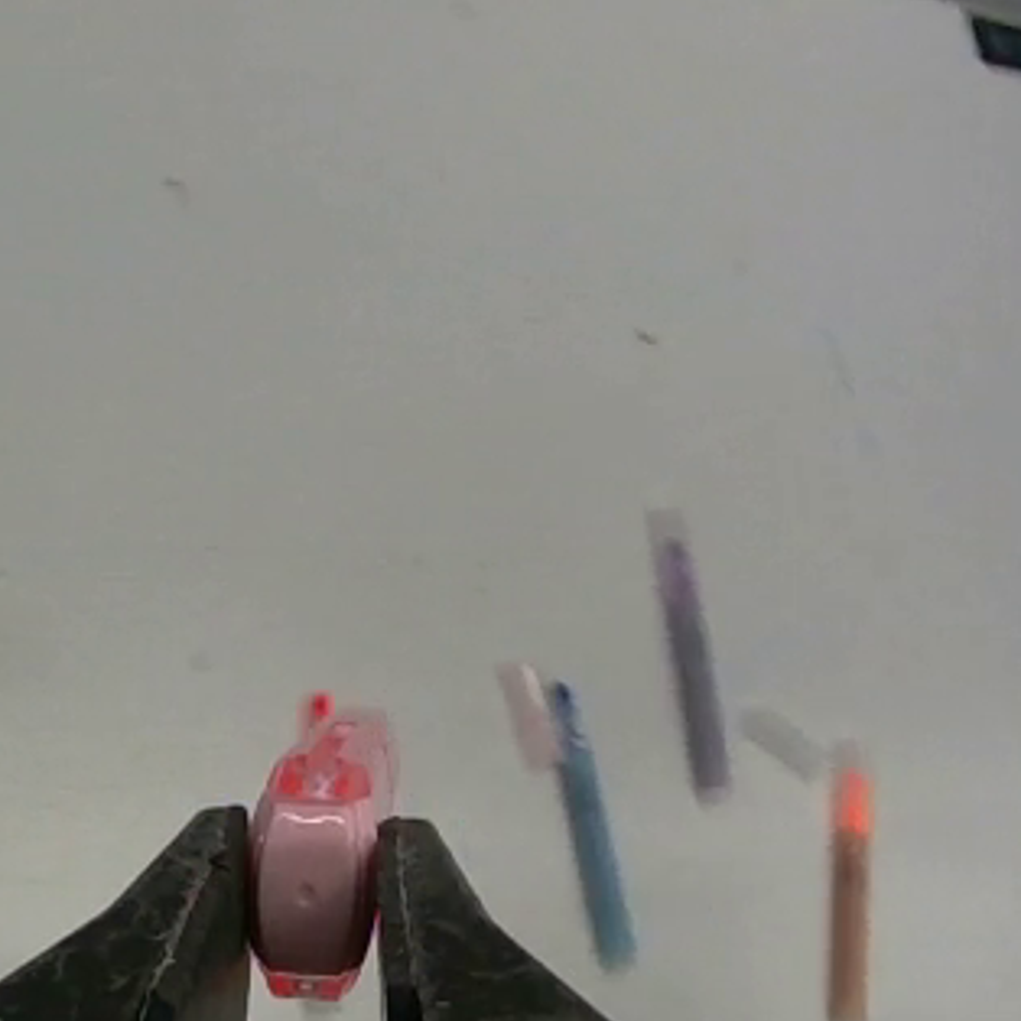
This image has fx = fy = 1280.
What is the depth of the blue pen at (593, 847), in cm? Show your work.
Real size: about 10.6 cm
Edge pixels: (557, 683), (619, 966)
Size in the image = sqrt((619 - 557)^2 + (966 - 683)^2) = 290 px
Depth = focal length * real size / size in the image = 1280 * 10.6 / 290 = 46.8 cm
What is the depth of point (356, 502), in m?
0.466
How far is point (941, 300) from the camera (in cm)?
62.9
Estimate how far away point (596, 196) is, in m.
0.550
